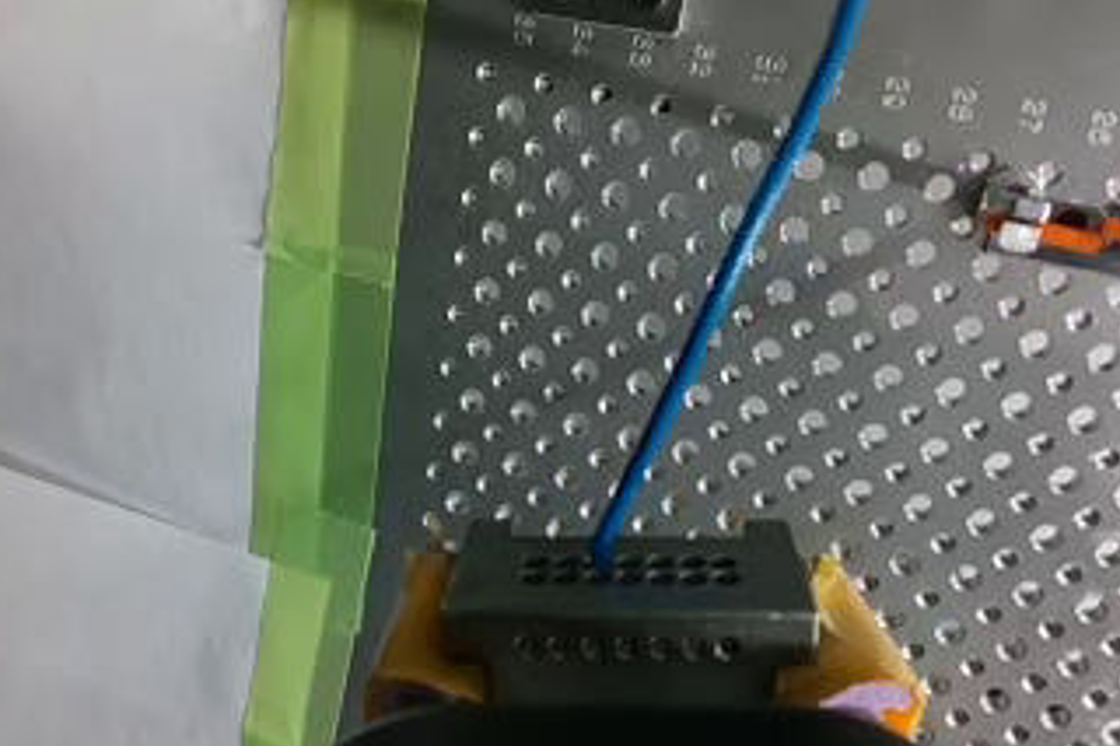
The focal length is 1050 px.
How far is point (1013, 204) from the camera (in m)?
0.316
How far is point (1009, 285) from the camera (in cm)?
32.6
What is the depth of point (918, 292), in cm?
33.3
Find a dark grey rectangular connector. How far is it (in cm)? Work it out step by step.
Pixel: (673, 632)
Edges: (446, 612), (813, 612)
Apparent size = 813 - 446 = 367 px
Actual size ≈ 4.1 cm
Distance from the camera = focal length × actual size / apparent size = 1050 × 4.1 / 367 = 11.7 cm
